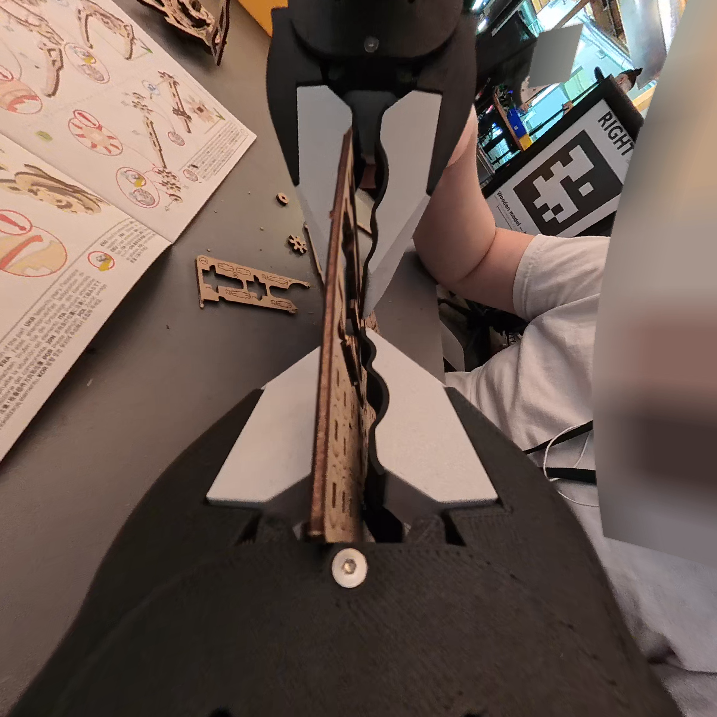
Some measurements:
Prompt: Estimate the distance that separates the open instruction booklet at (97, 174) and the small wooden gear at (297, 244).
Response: 4.9 in

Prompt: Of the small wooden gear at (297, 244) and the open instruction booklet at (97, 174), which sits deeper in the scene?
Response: the small wooden gear

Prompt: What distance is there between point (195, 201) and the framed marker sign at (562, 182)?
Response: 30.2 in

